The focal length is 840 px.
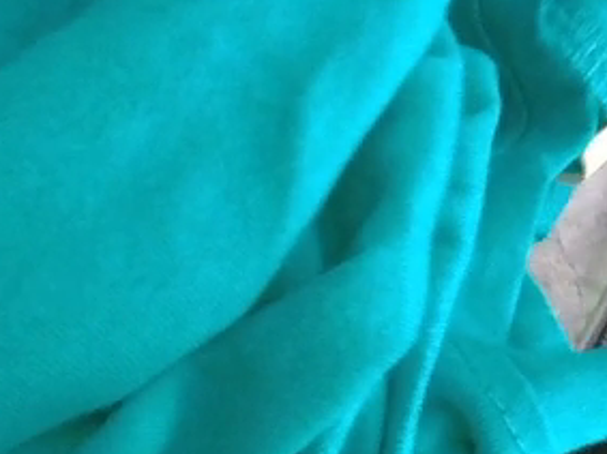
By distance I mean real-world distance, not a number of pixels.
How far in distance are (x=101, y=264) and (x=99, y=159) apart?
0.01 m

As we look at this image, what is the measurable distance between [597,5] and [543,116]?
0.064ft

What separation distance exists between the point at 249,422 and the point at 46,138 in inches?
1.47

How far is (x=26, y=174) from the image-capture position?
0.09 m

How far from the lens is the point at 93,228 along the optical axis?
0.09 metres

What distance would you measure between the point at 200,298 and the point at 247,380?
0.43 inches

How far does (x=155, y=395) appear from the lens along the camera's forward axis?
92 mm

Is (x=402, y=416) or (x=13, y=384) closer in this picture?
(x=13, y=384)

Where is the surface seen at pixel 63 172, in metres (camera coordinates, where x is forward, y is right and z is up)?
(0.086, -0.025, 0.006)

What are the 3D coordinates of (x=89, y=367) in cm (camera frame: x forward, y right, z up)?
(8.5, -2.2, -1.5)

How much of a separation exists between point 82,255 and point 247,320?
2.1 cm

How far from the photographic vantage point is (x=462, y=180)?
0.12m

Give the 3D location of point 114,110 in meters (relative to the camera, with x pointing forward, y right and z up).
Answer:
(0.089, -0.020, 0.012)

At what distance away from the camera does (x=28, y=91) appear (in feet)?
0.29

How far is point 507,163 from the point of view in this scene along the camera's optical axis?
149mm

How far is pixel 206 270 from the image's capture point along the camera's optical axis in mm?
90

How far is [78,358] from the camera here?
8.4 cm

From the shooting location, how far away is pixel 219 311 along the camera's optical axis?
9.1 cm

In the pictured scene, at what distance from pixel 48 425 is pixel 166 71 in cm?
4.0
